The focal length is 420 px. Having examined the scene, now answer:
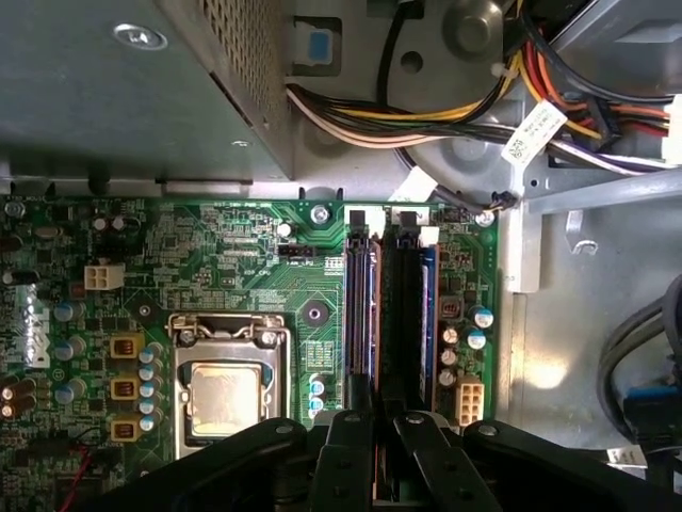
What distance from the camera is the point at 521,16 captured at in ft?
0.414

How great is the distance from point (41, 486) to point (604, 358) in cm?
26.8

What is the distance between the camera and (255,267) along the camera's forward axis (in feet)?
0.605

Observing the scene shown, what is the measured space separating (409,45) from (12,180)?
0.623 feet

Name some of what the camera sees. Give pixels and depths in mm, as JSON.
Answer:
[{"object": "motherboard", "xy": [246, 268], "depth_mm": 184}, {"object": "CPU socket", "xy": [226, 396], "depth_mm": 182}]

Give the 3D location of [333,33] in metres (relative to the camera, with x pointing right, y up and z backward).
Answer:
(-0.004, 0.102, -0.189)

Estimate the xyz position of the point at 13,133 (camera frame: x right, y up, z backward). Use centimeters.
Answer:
(-8.6, 3.3, -10.9)

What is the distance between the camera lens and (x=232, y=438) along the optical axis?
0.328ft

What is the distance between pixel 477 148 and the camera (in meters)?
0.194

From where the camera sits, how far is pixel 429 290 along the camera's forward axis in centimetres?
16.2

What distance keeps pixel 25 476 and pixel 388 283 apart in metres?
0.185

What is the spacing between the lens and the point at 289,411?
18.4 cm

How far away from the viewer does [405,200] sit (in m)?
0.187

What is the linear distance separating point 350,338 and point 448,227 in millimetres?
68

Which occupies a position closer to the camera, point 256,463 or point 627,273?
point 256,463

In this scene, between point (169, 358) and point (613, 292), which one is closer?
point (169, 358)

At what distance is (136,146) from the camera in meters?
0.122
